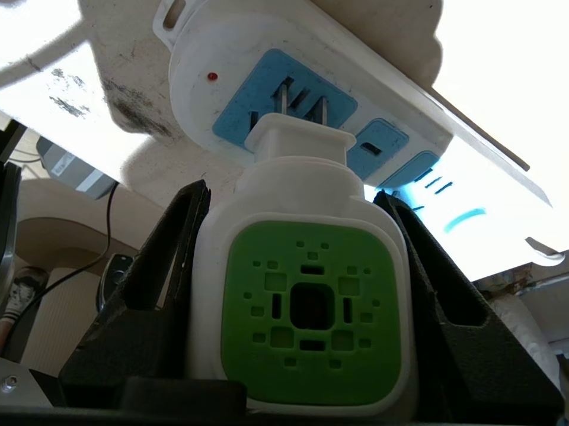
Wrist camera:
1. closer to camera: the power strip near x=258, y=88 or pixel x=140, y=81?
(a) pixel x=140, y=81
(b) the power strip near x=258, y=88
b
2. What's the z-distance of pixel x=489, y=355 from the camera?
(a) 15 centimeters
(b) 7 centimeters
b
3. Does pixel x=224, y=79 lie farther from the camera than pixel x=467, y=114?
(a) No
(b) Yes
a
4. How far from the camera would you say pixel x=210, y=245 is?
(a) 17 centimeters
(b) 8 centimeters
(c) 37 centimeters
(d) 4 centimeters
b
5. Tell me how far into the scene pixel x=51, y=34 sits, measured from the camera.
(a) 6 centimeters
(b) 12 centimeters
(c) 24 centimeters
b
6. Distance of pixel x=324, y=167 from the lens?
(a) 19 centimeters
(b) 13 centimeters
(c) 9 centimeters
c
